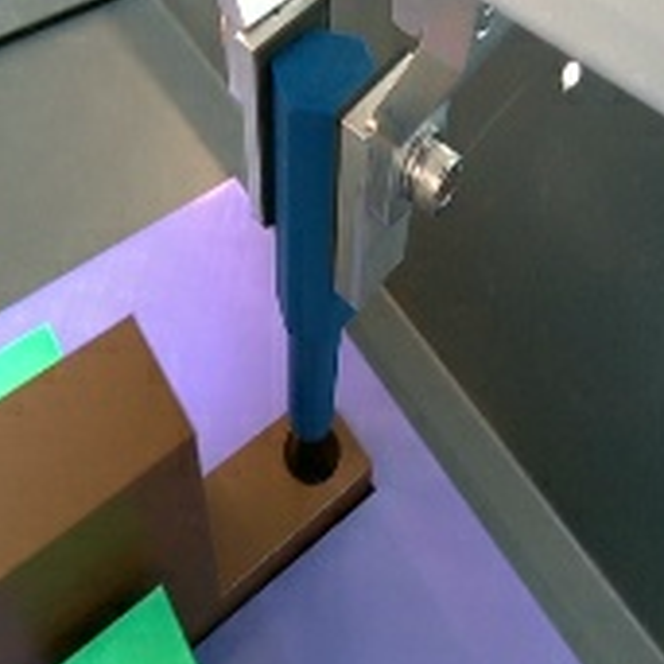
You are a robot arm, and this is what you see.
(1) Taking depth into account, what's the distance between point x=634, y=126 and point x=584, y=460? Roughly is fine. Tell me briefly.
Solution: roughly 4 in
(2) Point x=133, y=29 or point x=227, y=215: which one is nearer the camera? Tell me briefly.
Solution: Point x=227, y=215, I think.
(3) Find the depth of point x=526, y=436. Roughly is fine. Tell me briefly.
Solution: Depth: 11 in.
